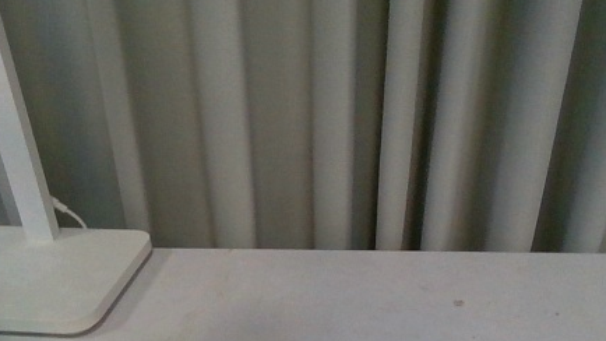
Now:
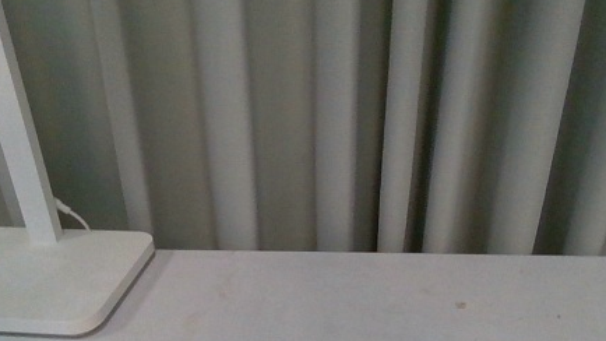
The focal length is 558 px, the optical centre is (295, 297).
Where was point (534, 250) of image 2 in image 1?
[532, 248]
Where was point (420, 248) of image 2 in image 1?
[419, 245]
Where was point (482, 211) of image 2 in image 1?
[480, 209]
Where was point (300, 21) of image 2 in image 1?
[297, 19]
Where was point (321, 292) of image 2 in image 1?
[319, 291]
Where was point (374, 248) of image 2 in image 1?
[372, 245]
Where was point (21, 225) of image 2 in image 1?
[18, 224]
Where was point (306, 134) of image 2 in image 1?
[303, 132]
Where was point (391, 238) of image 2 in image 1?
[389, 236]
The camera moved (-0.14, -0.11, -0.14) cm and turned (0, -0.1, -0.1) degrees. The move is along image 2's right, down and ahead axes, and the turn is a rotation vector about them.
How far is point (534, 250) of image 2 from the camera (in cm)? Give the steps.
In image 1: (532, 248)
Lens distortion: small
Corrected for the turn = (532, 248) rotated by (0, 0.1, 0.1) degrees = (533, 248)
Parallax in y = 248 − 250 = -2 px, too small to triangulate
Depth ≈ 56.0 cm
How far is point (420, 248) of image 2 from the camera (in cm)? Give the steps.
In image 1: (419, 245)
Lens distortion: small
Corrected for the turn = (419, 245) rotated by (0, 0.1, 0.1) degrees = (420, 245)
Parallax in y = 245 − 248 = -3 px, too small to triangulate
Depth ≈ 57.2 cm
